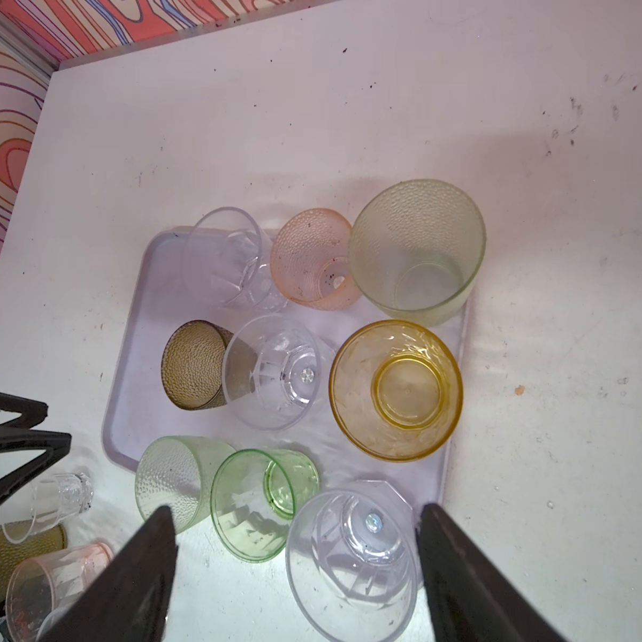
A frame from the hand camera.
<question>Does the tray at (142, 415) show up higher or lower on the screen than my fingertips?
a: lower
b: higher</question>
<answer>b: higher</answer>
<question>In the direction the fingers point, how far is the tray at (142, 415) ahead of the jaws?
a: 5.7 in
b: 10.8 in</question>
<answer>b: 10.8 in</answer>
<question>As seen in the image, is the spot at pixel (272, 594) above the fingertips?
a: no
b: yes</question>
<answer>a: no</answer>
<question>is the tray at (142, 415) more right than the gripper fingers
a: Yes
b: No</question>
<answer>b: No</answer>
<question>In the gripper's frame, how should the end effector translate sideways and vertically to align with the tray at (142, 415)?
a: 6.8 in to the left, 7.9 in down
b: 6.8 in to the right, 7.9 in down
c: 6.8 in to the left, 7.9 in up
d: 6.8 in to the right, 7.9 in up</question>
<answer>a: 6.8 in to the left, 7.9 in down</answer>
